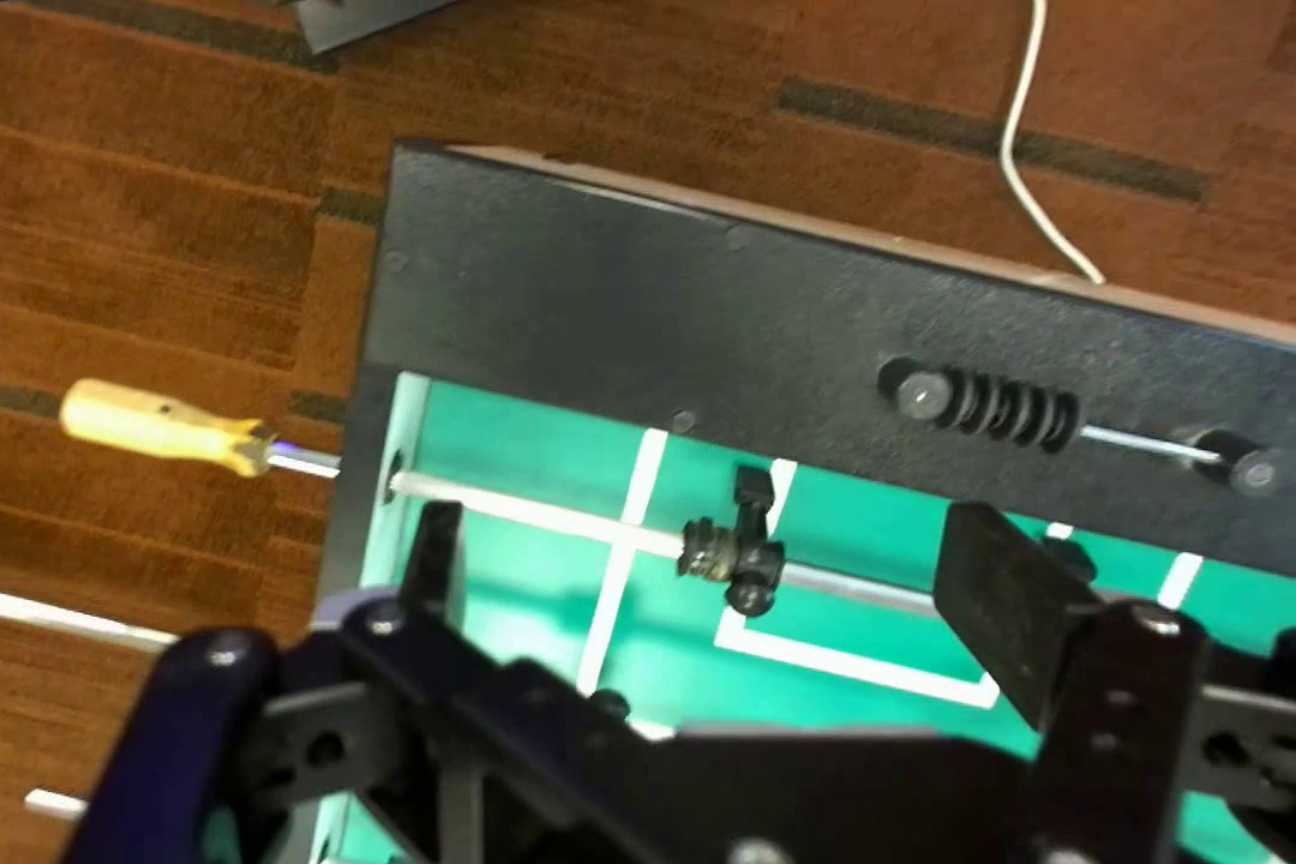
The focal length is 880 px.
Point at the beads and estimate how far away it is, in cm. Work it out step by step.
Pixel: (1014, 409)
Endpoints: (1004, 440), (1016, 382)
Apparent size = sqrt((1016 - 1004)^2 + (440 - 382)^2) = 59 px
Actual size ≈ 2.9 cm
Depth = focal length * actual size / apparent size = 880 * 2.9 / 59 = 43.3 cm
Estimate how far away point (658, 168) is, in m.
1.240
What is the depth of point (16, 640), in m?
1.624
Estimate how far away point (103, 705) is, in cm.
164.8
